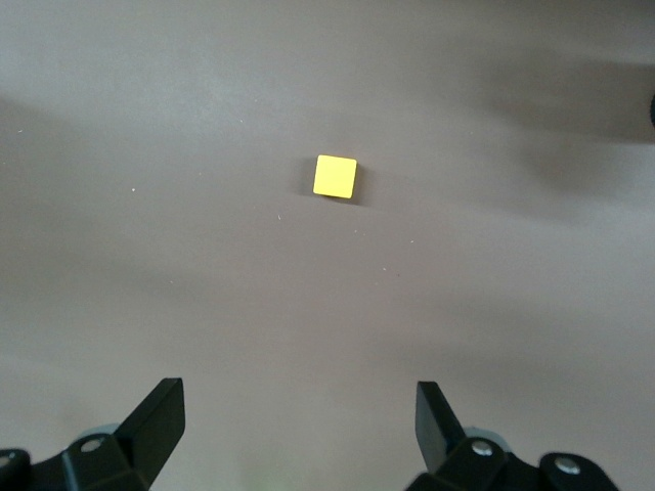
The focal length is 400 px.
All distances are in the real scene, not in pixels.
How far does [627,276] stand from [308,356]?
462 mm

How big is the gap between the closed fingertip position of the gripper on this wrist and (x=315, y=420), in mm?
498

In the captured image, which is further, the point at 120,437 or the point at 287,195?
the point at 287,195

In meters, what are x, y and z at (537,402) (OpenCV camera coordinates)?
(0.307, 0.229, 0.579)

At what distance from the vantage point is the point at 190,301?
59.8 cm

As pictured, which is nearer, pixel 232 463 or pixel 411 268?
pixel 411 268

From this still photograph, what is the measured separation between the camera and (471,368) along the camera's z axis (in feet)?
1.899

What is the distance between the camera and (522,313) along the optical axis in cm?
55.9

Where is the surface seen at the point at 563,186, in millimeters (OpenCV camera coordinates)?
(312, -81, 526)

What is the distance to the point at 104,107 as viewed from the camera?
560 mm

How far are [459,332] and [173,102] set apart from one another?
0.521 meters

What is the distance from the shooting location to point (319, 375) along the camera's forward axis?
1.972 ft

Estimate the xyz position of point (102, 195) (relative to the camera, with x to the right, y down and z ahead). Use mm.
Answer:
(-336, -76, 582)

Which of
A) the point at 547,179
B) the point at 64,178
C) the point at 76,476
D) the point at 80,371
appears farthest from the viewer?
the point at 80,371

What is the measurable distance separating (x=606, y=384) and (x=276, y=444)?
1.645ft

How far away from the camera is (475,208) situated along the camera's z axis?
54.1 cm

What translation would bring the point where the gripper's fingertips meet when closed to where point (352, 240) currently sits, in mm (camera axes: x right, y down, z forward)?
(43, -69, 399)

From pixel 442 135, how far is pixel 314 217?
20.6cm

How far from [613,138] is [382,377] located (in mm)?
453

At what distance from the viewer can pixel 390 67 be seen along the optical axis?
0.519m

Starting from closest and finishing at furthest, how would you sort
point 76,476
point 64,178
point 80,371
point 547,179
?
point 76,476 → point 547,179 → point 64,178 → point 80,371

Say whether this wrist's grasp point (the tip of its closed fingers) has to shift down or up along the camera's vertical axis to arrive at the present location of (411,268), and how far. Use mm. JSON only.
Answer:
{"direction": "up", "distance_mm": 29}

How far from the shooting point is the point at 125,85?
1.810ft

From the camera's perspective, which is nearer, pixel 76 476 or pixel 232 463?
pixel 76 476

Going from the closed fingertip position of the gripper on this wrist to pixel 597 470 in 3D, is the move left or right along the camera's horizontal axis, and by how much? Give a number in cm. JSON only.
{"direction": "right", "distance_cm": 7.5}

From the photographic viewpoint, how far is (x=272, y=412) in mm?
618

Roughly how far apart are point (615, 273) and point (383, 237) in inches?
12.68
